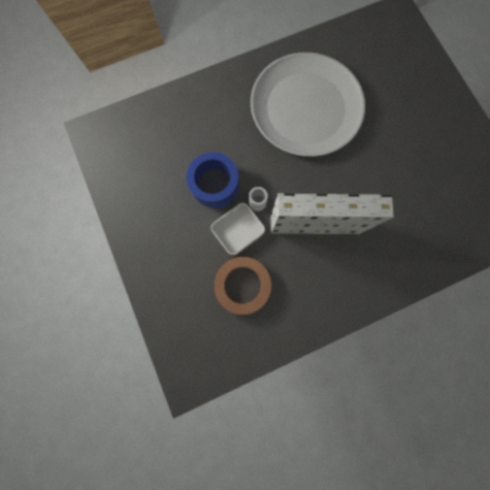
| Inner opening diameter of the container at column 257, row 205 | 3 centimeters |
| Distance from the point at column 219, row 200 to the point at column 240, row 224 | 7 centimeters |
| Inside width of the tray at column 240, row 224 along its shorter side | 8 centimeters |
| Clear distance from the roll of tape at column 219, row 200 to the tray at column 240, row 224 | 2 centimeters |
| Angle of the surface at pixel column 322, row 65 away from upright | 65° |
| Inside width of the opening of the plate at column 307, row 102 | 25 centimeters |
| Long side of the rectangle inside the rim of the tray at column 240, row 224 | 9 centimeters |
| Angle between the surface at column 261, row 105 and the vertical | 68° |
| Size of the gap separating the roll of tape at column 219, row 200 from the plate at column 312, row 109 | 10 centimeters |
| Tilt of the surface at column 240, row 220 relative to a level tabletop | 0° |
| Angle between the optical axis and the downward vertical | 9° |
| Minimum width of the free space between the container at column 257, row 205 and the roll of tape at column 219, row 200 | 3 centimeters |
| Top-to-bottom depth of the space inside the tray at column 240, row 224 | 2 centimeters |
